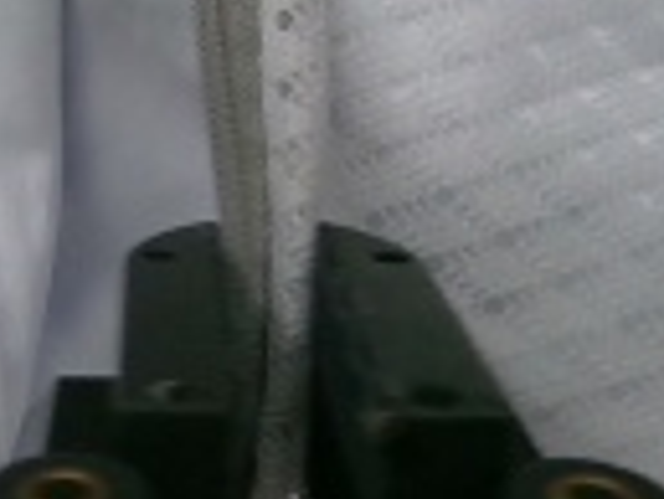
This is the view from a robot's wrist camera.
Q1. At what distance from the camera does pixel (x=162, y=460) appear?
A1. Around 7.4 centimeters.

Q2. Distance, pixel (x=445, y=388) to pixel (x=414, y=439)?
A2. The distance is about 0.5 centimeters.

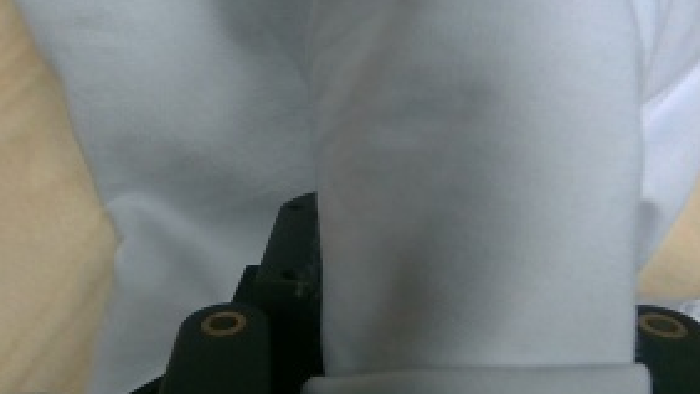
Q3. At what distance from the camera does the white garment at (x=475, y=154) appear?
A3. Around 6.4 centimeters.

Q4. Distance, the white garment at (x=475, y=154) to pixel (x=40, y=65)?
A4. The distance is about 10.9 centimeters.

